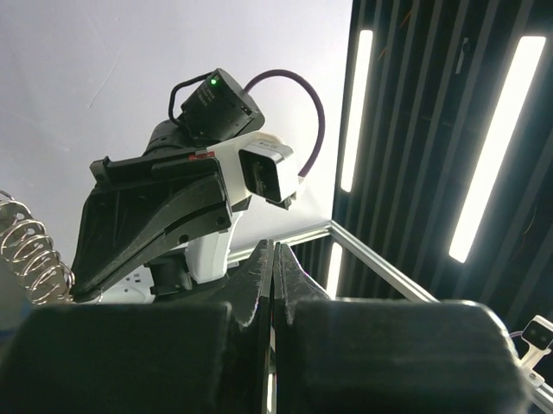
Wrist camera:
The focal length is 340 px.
Farther one, pixel (439, 95) or pixel (193, 308)?
a. pixel (439, 95)
b. pixel (193, 308)
a
What's the z-distance of pixel (167, 35) from the camera?
a. 9.2 inches
b. 15.4 inches
c. 5.5 inches
d. 25.8 inches
d
Find the real distance, not the image one, between pixel (168, 266) and pixel (193, 308).
a. 34.7 inches
b. 21.2 inches
b
Which is the more faraway one, pixel (168, 266) or pixel (106, 258)?
a. pixel (168, 266)
b. pixel (106, 258)
a
